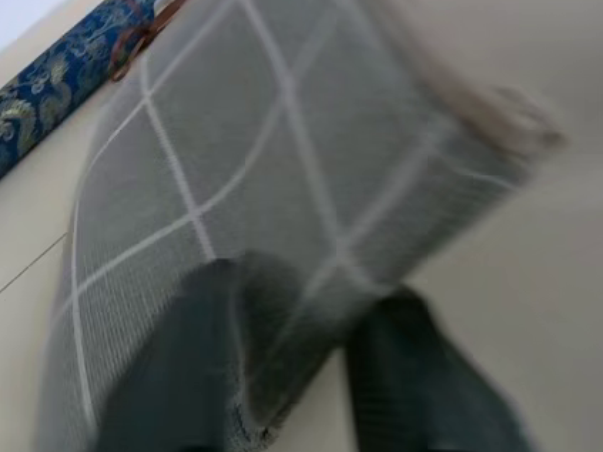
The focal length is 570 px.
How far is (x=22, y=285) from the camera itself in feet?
0.722

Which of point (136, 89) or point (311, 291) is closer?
point (311, 291)

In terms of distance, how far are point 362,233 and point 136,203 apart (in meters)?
0.088

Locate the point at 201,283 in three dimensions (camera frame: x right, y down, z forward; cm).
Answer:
(-1.4, 0.8, 7.5)

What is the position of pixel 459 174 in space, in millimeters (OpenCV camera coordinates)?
(18, -6, 68)

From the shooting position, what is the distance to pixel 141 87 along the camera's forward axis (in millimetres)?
169

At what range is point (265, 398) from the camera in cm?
8.8

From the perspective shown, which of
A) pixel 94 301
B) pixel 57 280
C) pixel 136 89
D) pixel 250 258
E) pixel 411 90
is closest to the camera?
pixel 411 90

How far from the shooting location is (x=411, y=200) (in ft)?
0.233

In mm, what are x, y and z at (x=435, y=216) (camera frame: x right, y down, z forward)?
(16, -1, 71)

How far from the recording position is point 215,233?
11.8 cm

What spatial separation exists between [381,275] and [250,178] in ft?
0.147

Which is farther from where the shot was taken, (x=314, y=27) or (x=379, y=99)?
(x=314, y=27)

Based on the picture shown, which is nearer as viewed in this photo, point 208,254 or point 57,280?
point 208,254

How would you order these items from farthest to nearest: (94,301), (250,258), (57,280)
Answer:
(57,280), (94,301), (250,258)

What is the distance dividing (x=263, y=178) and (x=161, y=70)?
0.242ft

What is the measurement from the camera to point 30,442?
154 millimetres

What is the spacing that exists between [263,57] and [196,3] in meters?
0.055

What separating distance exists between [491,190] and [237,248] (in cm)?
5.3

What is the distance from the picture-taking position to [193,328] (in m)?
0.069

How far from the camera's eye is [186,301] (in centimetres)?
7.2

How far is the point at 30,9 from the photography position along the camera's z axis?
54.3 cm

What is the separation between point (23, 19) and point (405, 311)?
59.6 cm
